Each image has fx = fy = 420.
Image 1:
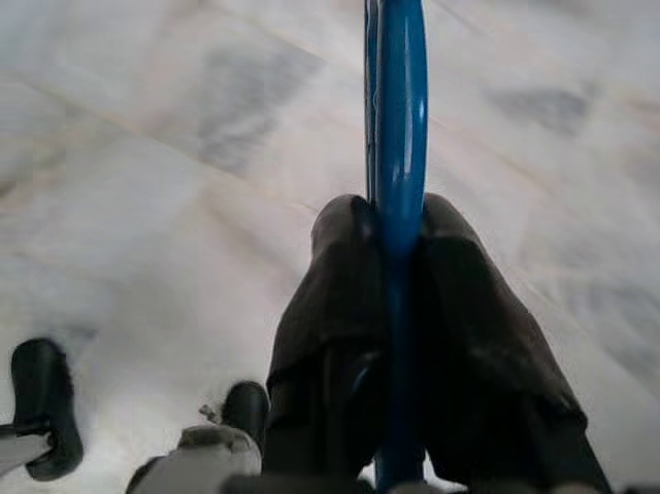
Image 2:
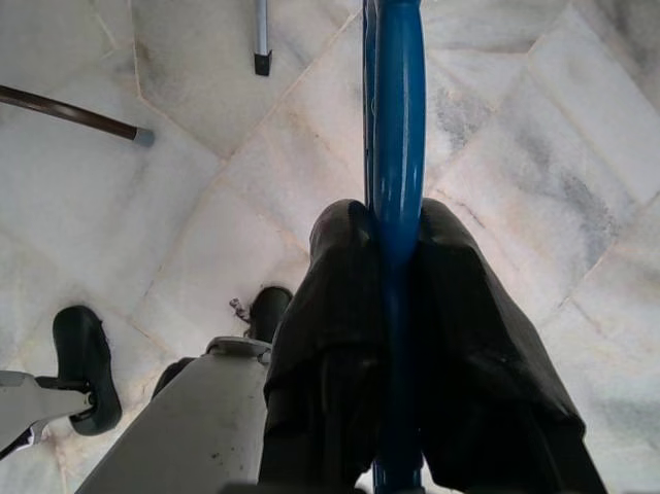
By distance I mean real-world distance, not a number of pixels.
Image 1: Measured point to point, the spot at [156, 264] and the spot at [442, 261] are 64 cm apart.
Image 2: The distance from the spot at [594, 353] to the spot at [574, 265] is 15 cm.
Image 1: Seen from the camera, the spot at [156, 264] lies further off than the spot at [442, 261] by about 57 cm.
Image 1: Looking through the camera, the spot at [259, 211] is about 67 cm away.
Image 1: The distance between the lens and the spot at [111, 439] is 60 cm.
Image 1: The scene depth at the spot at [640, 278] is 80 cm.
